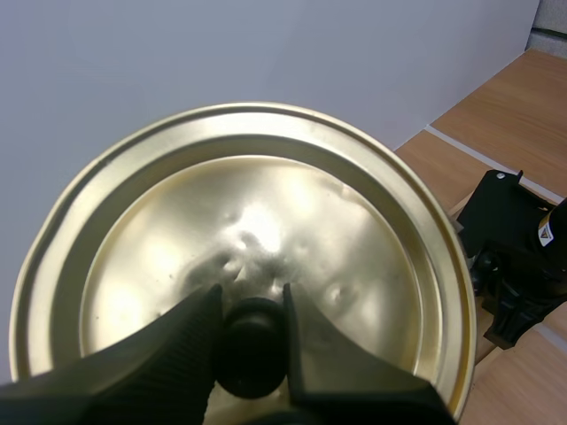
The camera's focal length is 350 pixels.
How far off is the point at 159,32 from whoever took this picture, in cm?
About 28 centimeters.
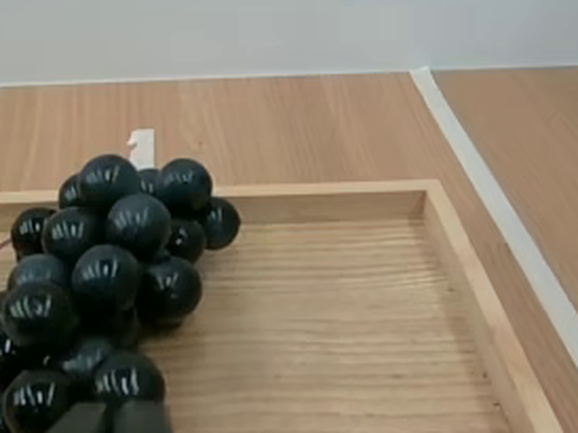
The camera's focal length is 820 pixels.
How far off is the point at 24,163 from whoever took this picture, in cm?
About 40 centimeters.
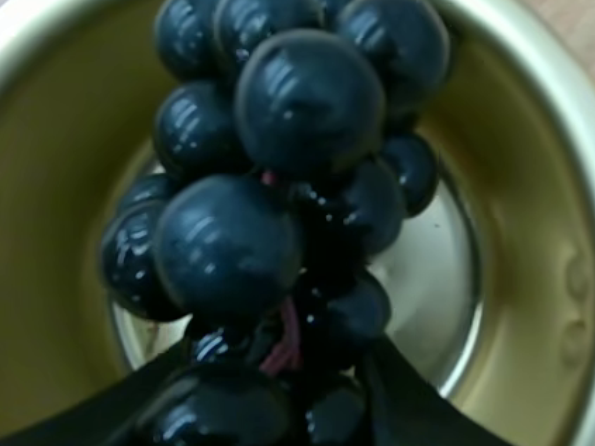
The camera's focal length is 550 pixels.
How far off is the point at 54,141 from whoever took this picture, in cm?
About 15 centimeters.
